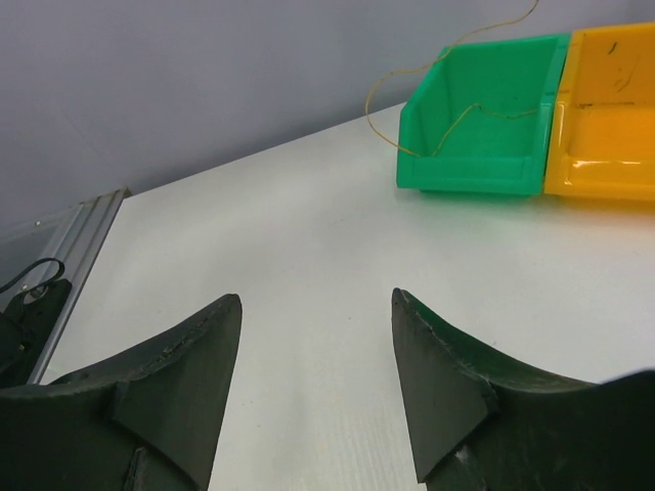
Sweeping sideways from the photo's centre, which direction gets you to the green plastic bin at (510, 65) before you hit the edge, left or right? -> right
Dragging the green plastic bin at (510, 65) to the left in the image: away from the centre or toward the centre? -> toward the centre
